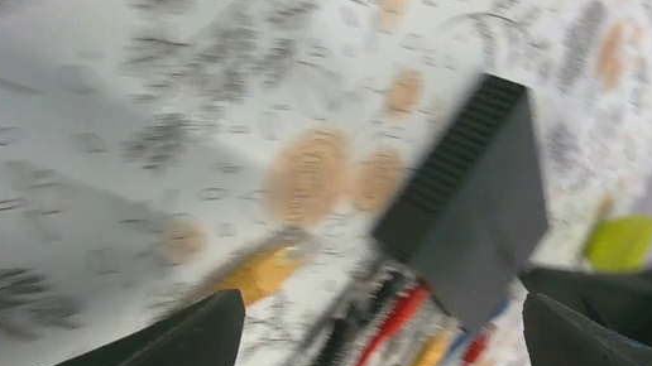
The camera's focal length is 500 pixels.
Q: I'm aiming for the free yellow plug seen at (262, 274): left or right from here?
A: Left
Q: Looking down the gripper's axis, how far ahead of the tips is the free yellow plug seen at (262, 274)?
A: 0.025 metres
